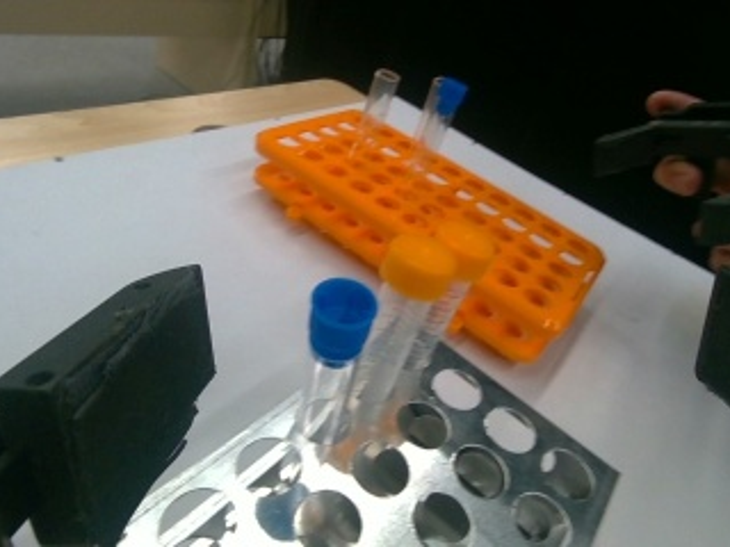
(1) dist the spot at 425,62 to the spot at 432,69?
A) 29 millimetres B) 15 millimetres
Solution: A)
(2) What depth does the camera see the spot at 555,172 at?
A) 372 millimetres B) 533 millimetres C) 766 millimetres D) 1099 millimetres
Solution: D)
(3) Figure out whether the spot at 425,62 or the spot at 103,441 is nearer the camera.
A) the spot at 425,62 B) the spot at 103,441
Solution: B)
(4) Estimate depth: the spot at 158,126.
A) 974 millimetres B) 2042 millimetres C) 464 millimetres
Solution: C)
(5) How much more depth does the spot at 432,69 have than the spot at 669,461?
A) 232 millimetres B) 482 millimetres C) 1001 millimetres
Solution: C)
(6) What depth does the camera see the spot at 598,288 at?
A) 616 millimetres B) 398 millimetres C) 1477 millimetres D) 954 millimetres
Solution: B)
